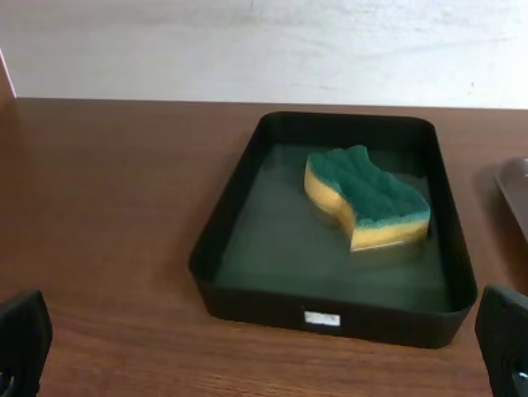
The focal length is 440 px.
Input: If the sponge were pushed to the left in the image, would it end up nearer the photo's centre?
A) yes B) no
Output: A
Input: A card covers exactly one half of the image, right or left. Which half must it be if the sponge is showing?
A) right B) left
Output: B
